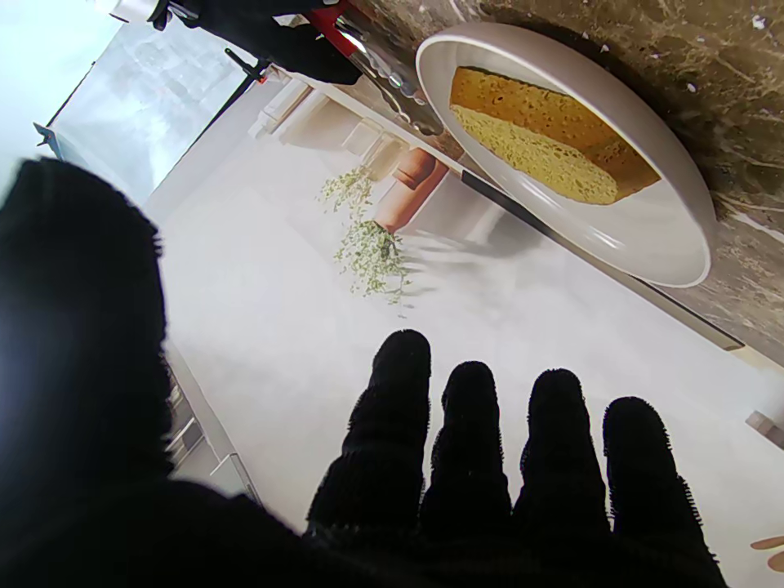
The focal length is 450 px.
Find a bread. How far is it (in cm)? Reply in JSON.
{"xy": [536, 127], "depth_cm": 27.4}
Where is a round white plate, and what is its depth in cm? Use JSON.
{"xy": [648, 233], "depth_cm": 32.4}
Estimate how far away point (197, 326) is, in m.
0.94
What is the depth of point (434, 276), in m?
0.76
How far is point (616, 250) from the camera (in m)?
0.39
